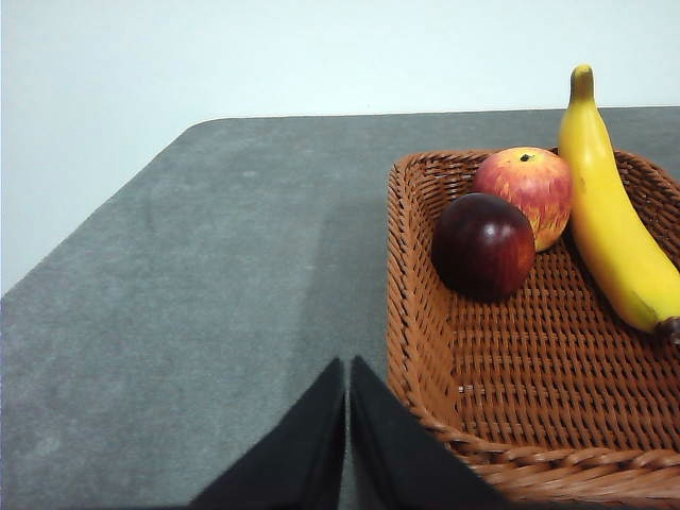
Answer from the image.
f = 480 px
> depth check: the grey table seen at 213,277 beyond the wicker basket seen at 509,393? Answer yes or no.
yes
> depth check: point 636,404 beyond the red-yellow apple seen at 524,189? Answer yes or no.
no
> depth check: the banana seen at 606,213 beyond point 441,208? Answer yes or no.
no
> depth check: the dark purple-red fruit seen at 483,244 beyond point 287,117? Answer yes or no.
no
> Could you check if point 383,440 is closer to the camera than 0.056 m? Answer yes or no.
no
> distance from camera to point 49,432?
Roughly 0.251 m.
